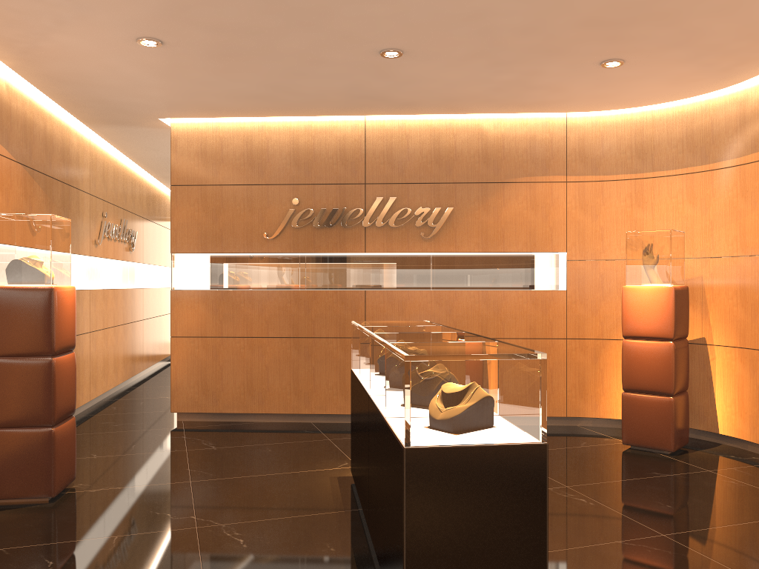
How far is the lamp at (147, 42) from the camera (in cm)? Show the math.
Endpoints: (136, 40), (162, 44)
True size ≈ 19.0 cm
Size in the image = √((162 − 136)² + (44 − 40)²) = 26 px
Focal length ≈ 660 px
Depth = focal length × true size / size in the image = 660 × 19.0 / 26 = 482.3 cm
